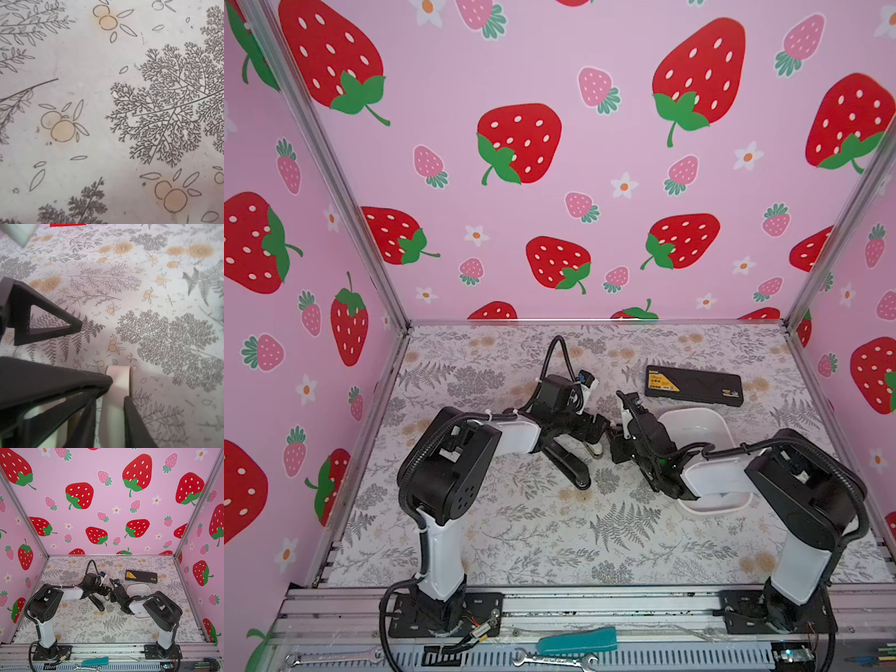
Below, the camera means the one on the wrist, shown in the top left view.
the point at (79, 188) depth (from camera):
5 inches
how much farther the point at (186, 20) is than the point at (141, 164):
1 inch
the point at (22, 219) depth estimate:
5 inches
